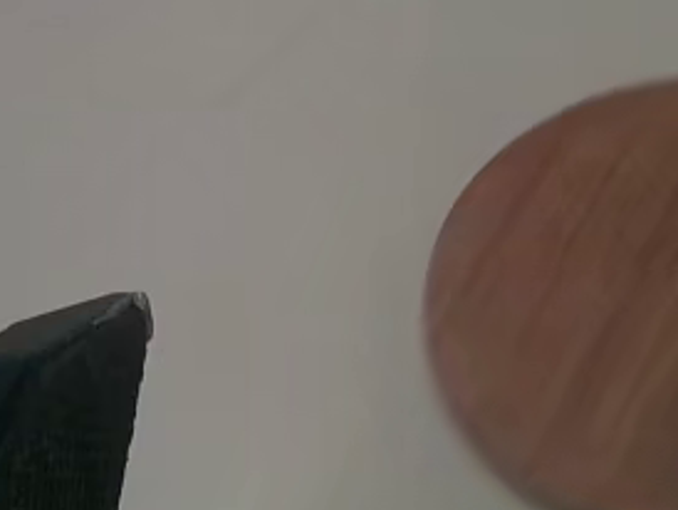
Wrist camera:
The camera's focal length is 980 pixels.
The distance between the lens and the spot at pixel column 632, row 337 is 217 mm.
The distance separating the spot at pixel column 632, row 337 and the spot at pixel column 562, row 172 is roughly 54 mm.
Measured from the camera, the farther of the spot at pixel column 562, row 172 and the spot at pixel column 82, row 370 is the spot at pixel column 562, row 172.
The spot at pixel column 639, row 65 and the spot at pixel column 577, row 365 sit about 110 mm from each other.
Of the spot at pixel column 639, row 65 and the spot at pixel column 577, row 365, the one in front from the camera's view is the spot at pixel column 577, row 365.
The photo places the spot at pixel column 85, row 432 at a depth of 85 mm.
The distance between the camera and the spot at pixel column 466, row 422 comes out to 217 mm.
